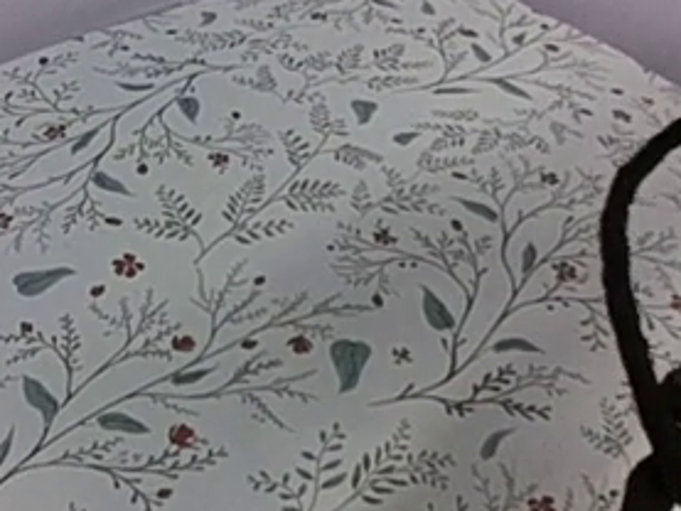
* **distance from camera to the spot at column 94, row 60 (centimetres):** 57.3
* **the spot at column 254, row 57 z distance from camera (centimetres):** 60.0
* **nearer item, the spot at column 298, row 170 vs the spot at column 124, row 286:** spot at column 124, row 286
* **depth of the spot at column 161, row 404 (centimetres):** 36.2
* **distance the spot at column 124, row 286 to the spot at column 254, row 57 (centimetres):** 25.2
